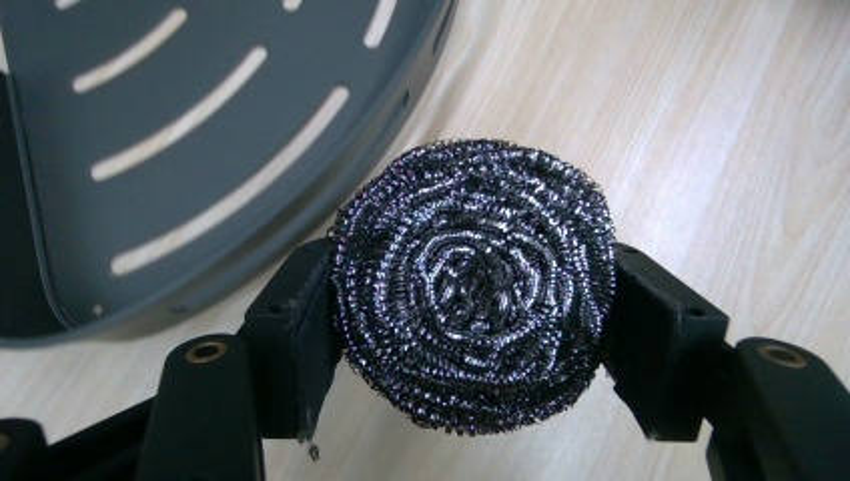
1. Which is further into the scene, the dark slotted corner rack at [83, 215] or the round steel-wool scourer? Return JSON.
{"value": "dark slotted corner rack"}
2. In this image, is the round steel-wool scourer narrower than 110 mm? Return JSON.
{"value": true}
